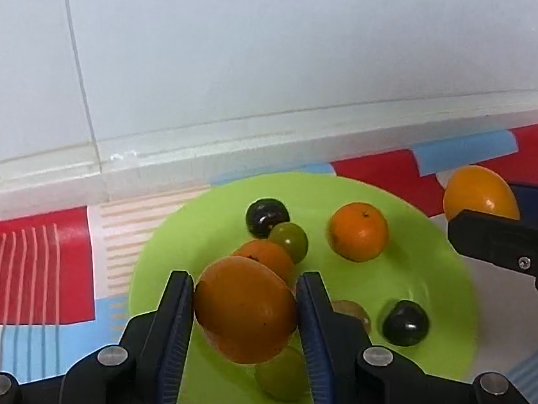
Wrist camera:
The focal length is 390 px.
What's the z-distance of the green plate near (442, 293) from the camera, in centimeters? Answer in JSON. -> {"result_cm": 22.4}
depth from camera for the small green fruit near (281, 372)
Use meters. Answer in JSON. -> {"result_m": 0.177}
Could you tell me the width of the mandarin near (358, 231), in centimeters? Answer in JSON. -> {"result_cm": 4.1}
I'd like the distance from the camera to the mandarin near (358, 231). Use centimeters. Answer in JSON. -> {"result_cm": 24.8}
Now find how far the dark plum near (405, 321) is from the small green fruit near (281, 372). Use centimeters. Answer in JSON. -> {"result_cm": 7.6}
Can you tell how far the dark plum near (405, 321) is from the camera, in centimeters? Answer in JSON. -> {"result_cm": 19.7}
